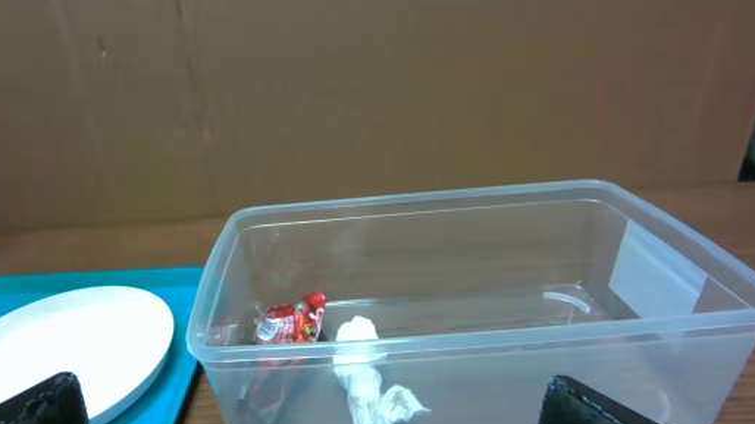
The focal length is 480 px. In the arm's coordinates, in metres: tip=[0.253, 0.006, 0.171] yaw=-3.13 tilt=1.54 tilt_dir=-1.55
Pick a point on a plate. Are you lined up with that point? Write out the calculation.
Plate: pixel (94, 332)
Where the gripper would land, going straight down: below the image
Gap right in the image ≈ -0.213 m
Gap up in the image ≈ 0.266 m
Image right, in the arm's axes = (cos(yaw), sin(yaw)) = (cos(-3.13), sin(-3.13)) = (-1.000, -0.012)
Image up, in the arm's axes = (-sin(yaw), cos(yaw)) = (0.012, -1.000)
Move = gap right × image right + gap up × image up = -0.213 × (-1.000, -0.012) + 0.266 × (0.012, -1.000) = (0.216, -0.263) m
Goal = tip + move = (0.253, 0.006) + (0.216, -0.263) = (0.469, -0.257) m
Length of the move = √(0.216² + (-0.263)²) = 0.340 m
Lined up (within 0.02 m)? 0.340 ≥ 0.02, so no
